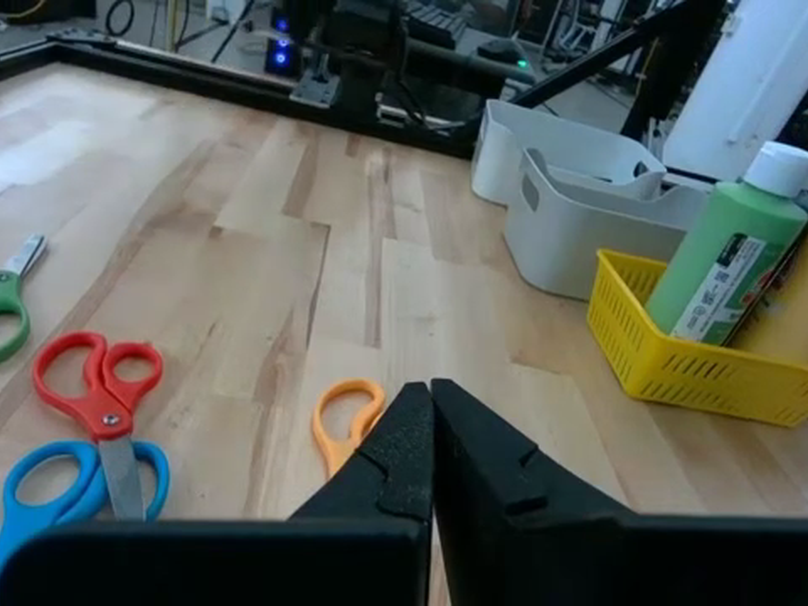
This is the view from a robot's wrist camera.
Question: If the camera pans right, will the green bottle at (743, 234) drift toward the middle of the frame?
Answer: Yes

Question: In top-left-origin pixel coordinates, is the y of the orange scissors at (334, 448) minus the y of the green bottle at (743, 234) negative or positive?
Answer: Positive

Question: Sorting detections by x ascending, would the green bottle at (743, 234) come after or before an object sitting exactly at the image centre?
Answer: After

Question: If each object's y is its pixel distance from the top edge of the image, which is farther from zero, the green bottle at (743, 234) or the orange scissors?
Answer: The orange scissors

